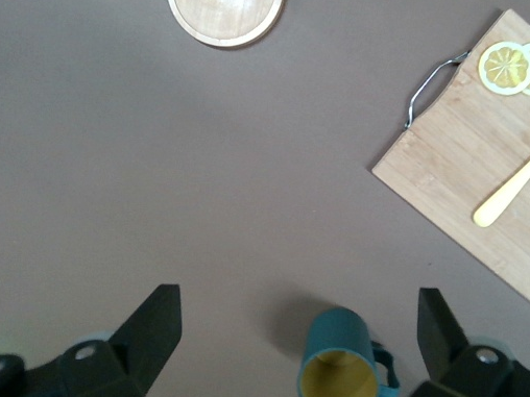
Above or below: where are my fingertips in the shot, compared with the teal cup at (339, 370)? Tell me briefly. The fingertips appear above the teal cup at (339, 370) in the shot.
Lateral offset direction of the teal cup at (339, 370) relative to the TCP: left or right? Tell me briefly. Looks like right.
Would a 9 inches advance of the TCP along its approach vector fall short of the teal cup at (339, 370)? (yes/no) Yes
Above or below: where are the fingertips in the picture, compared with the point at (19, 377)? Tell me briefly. The fingertips appear above the point at (19, 377) in the picture.
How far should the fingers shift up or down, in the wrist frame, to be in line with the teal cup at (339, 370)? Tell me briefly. You need 9 inches down.
